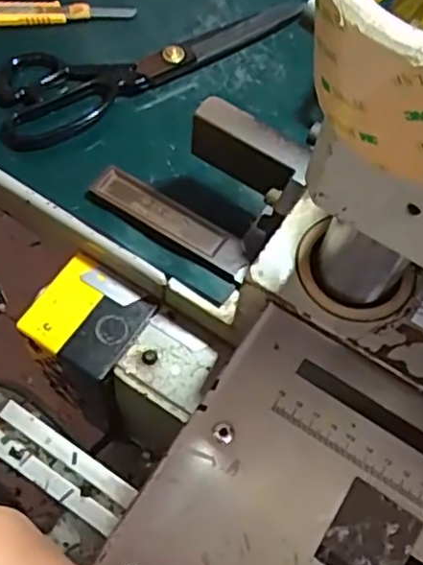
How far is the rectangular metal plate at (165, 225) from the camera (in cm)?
43.6
